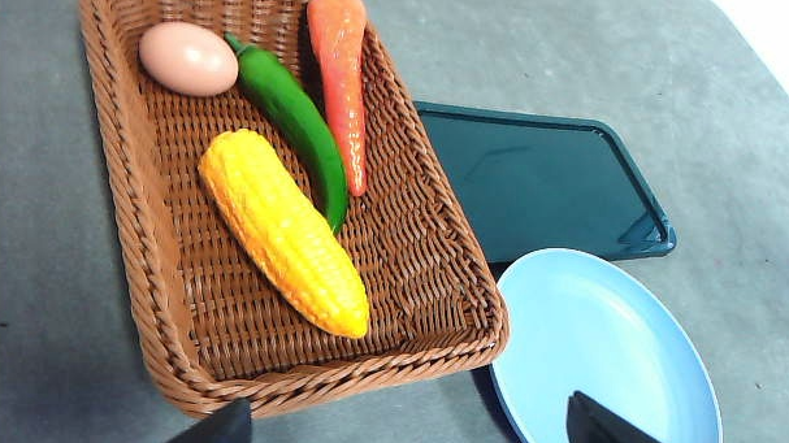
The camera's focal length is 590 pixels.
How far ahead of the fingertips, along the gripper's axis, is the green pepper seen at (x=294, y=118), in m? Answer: 0.300 meters
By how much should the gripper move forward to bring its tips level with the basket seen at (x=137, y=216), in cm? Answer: 16.4 centimeters
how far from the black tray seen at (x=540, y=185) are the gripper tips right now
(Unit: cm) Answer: 44.6 centimeters
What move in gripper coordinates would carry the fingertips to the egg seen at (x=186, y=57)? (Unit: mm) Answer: Left 141 millimeters / up 65 millimeters / forward 288 millimeters
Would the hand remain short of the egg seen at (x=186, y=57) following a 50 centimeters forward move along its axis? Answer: No
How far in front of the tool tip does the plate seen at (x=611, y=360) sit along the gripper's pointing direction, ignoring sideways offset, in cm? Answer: 30.2 centimeters
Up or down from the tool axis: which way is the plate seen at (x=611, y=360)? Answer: Down
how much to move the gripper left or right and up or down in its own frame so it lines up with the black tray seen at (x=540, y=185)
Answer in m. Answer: Right 0.117 meters / down 0.045 meters
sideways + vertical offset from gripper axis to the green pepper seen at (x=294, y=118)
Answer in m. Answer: Left 0.079 meters / up 0.027 meters
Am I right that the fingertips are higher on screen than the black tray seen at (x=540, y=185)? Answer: No
